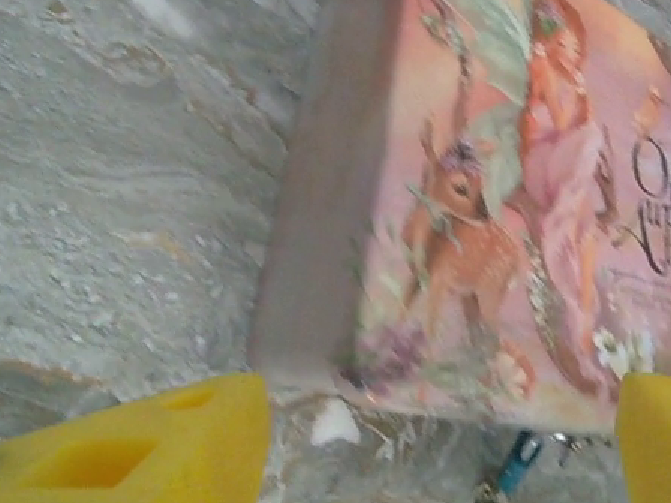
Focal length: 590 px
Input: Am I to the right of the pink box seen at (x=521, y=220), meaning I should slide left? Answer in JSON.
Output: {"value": false}
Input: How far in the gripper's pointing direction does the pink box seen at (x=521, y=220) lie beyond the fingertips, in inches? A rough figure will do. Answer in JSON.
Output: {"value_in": 4}
